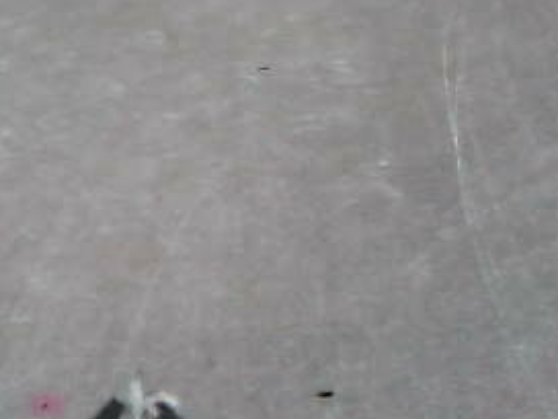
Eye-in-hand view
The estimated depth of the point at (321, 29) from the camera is 527 millimeters.
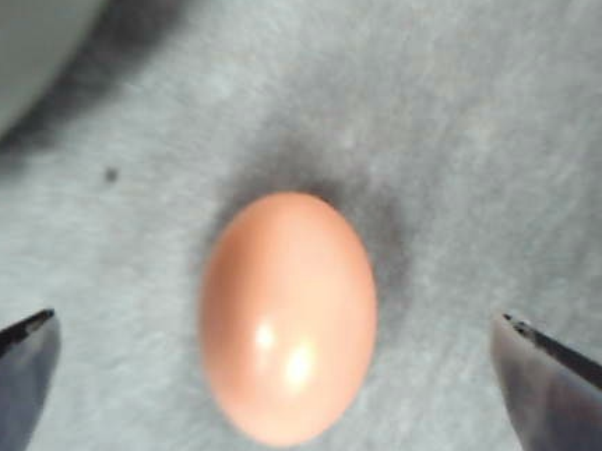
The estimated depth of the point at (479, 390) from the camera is 171 millimeters.
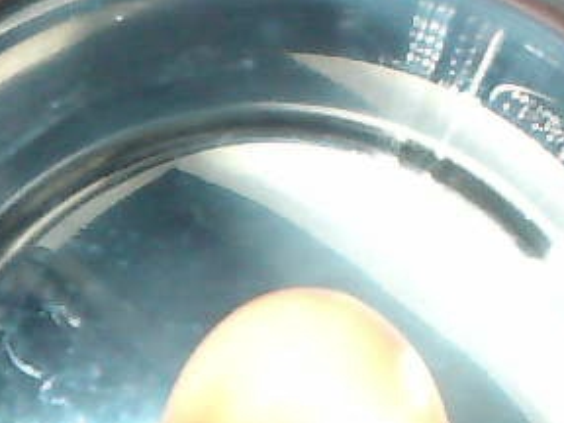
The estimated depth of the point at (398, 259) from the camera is 165 millimeters.
